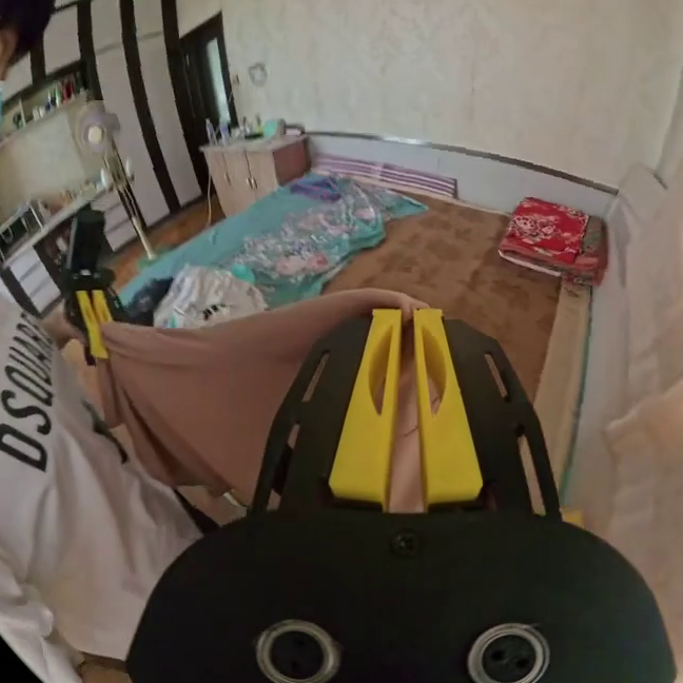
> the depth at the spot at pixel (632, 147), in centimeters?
88.3 centimeters
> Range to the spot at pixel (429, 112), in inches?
63.5 inches
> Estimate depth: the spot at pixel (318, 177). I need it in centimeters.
245.6 centimeters
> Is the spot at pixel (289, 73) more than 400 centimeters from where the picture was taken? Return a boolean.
false
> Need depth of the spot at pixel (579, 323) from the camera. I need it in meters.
1.073 meters
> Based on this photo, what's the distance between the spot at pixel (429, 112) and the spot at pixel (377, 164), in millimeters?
651 millimeters
